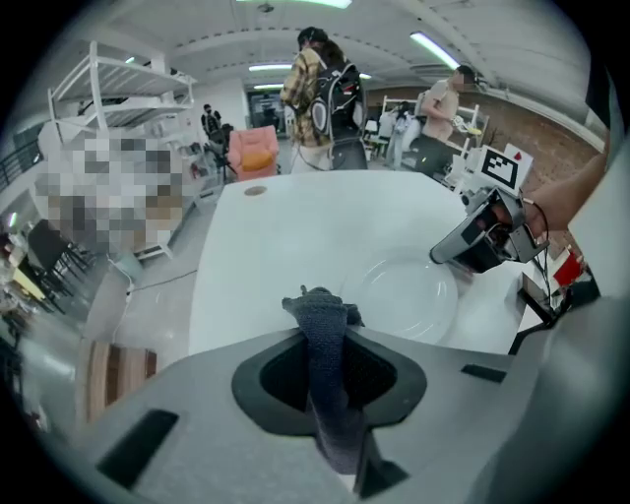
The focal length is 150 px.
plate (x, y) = (409, 295)
